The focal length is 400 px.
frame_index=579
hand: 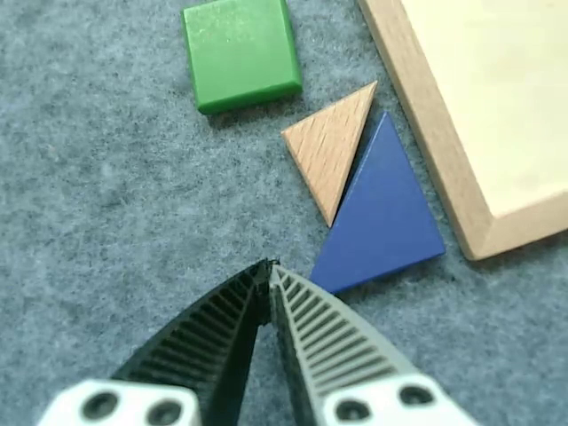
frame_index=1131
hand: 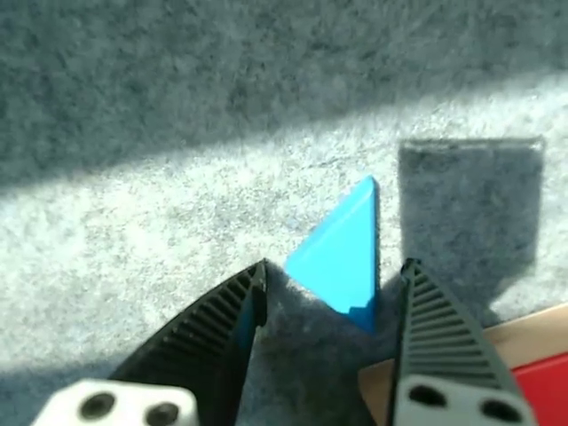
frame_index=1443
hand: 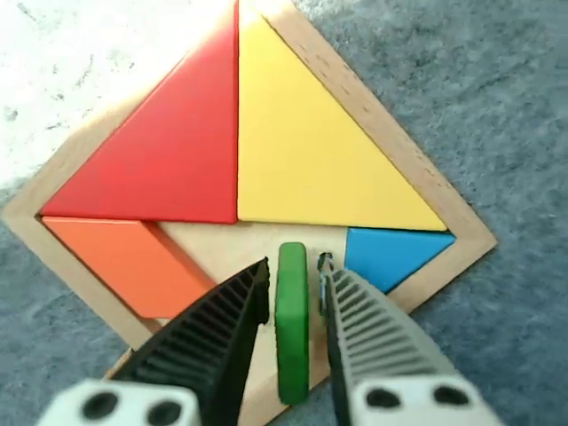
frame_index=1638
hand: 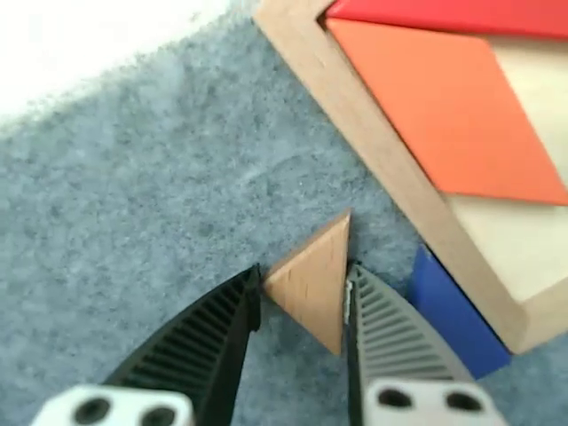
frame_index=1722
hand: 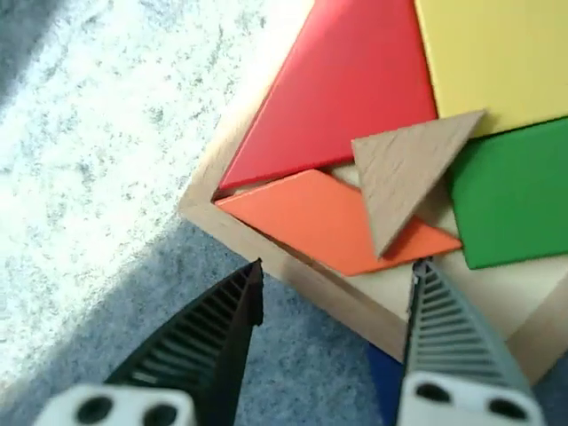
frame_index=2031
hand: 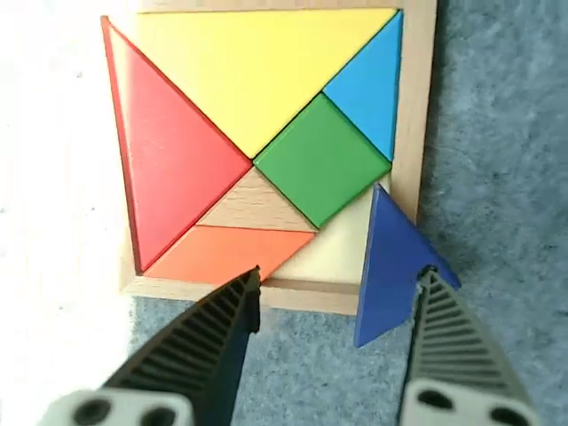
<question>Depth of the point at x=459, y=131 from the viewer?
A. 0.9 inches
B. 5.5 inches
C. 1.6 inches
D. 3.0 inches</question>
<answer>B.</answer>
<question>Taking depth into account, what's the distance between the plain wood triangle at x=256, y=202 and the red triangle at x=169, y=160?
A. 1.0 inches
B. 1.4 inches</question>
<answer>B.</answer>
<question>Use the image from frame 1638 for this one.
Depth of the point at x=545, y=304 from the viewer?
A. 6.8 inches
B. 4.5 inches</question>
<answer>B.</answer>
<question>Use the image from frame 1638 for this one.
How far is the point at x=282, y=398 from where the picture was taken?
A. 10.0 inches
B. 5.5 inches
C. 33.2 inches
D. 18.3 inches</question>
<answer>B.</answer>
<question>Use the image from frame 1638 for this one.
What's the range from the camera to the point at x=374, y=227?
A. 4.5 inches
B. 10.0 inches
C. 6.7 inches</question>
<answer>A.</answer>
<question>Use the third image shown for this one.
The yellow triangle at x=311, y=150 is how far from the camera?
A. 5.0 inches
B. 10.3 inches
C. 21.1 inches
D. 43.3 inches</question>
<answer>A.</answer>
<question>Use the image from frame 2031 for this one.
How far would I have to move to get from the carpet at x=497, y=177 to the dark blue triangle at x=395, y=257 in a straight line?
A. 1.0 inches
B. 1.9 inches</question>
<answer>B.</answer>
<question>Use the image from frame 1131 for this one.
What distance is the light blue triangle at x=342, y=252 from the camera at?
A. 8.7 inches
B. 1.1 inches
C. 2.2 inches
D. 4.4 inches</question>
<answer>D.</answer>
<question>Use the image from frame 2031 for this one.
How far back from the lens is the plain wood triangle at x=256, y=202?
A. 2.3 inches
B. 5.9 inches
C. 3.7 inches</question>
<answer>B.</answer>
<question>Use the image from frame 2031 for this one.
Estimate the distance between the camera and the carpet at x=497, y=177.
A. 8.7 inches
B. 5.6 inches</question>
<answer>B.</answer>
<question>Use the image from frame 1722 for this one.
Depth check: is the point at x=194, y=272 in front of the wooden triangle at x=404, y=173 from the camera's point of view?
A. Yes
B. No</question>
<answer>B.</answer>
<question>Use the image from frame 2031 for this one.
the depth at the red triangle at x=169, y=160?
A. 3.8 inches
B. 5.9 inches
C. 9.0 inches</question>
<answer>B.</answer>
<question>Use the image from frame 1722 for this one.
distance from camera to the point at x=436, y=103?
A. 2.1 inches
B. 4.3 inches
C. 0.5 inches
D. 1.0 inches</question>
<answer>B.</answer>
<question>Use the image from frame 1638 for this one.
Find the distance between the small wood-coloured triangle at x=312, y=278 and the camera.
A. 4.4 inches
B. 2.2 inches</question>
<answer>A.</answer>
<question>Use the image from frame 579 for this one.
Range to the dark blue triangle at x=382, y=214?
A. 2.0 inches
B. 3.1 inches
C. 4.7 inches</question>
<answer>C.</answer>
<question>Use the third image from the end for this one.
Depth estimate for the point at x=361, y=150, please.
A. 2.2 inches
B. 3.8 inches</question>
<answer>B.</answer>
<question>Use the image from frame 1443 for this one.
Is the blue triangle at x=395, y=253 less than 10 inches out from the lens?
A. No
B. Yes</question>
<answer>B.</answer>
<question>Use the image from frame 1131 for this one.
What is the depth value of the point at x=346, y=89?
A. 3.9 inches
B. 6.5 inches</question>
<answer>A.</answer>
